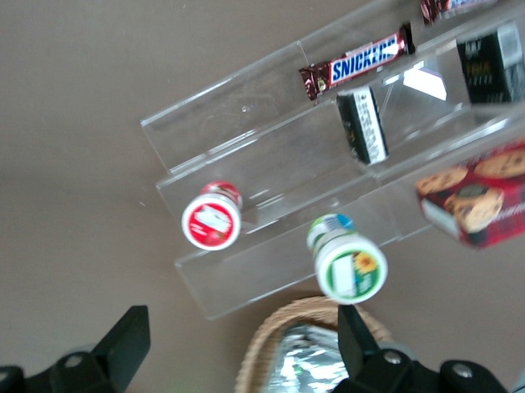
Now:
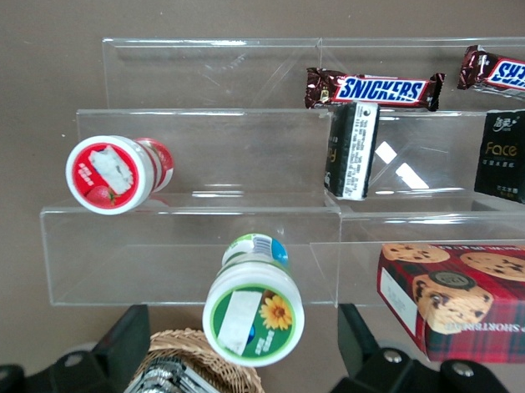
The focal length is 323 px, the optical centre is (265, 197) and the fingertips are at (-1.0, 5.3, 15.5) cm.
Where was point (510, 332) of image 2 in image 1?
[523, 208]
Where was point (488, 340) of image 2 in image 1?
[510, 220]
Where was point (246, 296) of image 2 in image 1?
[342, 261]
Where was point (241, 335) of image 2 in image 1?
[349, 285]
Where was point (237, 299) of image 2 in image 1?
[337, 265]
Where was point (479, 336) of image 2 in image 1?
[503, 221]
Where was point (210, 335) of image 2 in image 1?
[330, 292]
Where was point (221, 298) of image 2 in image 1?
[327, 269]
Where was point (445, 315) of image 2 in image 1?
[474, 218]
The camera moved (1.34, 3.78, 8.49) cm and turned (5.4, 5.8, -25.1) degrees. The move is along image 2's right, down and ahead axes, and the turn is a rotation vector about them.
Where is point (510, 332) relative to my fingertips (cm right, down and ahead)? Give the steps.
In image 1: (523, 208)
Lens distortion: small
With the camera's turn undone = (523, 208) rotated by (-5.4, -5.8, 25.1) degrees = (446, 333)
Disparity in x = 446 − 510 = -64 px
Pixels from centre = 446 − 265 = 181 px
Depth = (focal length × move right − pixels from centre × move ahead) ÷ disparity = (323 × 1.34 − 181 × 8.49) ÷ (-64) = (432.82 − 1536.69) ÷ (-64) = -1103.87 ÷ (-64) = 17.2 cm
Right of the camera ≈ 13.2 cm
Down from the camera ≈ 7.3 cm
Offset = (right, down, depth) − fingertips = (13.2, 7.3, 17.2) − (-1.0, 5.3, 15.5) = (14.2, 2.0, 1.7) cm
Between the fingers? no
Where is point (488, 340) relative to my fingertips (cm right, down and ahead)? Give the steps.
In image 1: (510, 220)
Lens distortion: small
With the camera's turn undone = (510, 220) rotated by (-5.4, -5.8, 25.1) degrees = (431, 339)
Disparity in x = 431 − 488 = -57 px
Pixels from centre = 431 − 265 = 166 px
Depth = (focal length × move right − pixels from centre × move ahead) ÷ disparity = (323 × 1.34 − 166 × 8.49) ÷ (-57) = (432.82 − 1409.34) ÷ (-57) = -976.52 ÷ (-57) = 17.1 cm
Right of the camera ≈ 12.0 cm
Down from the camera ≈ 7.7 cm
Offset = (right, down, depth) − fingertips = (12.0, 7.7, 17.1) − (-1.0, 5.3, 15.5) = (13.0, 2.4, 1.6) cm
Between the fingers? no
